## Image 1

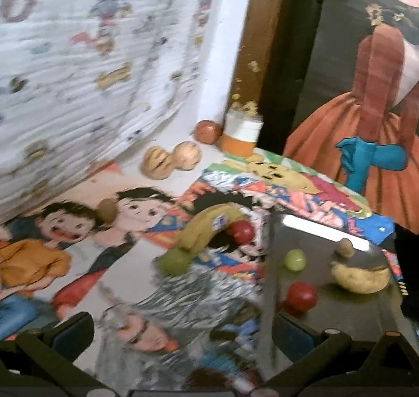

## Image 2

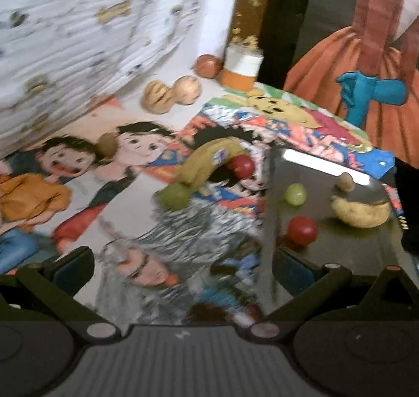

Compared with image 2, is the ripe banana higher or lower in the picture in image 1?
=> Lower
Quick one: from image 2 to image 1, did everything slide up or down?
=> Down
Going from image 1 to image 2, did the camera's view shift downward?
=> Yes
